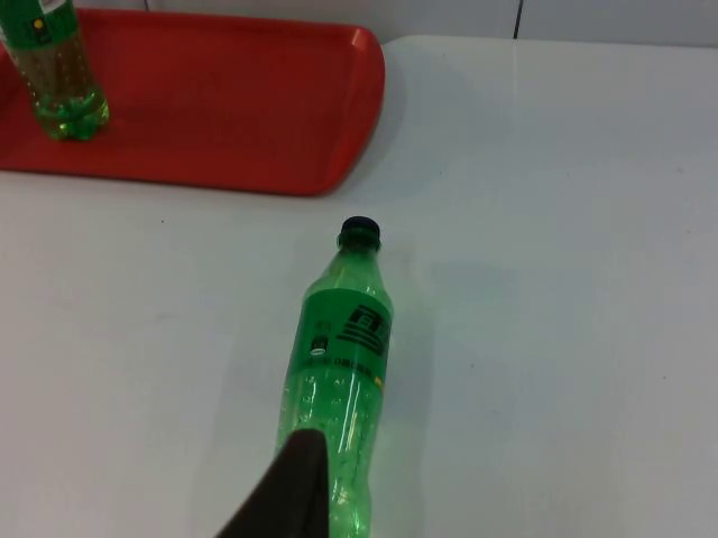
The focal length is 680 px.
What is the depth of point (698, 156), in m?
0.60
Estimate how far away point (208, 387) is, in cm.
45.3
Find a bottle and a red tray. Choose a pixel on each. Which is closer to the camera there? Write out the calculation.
Bottle: at (332, 397), depth ~ 38.1 cm
Red tray: at (240, 103), depth ~ 65.2 cm
Comparison: 38.1 < 65.2
Closer to the camera: bottle
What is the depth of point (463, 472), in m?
0.41
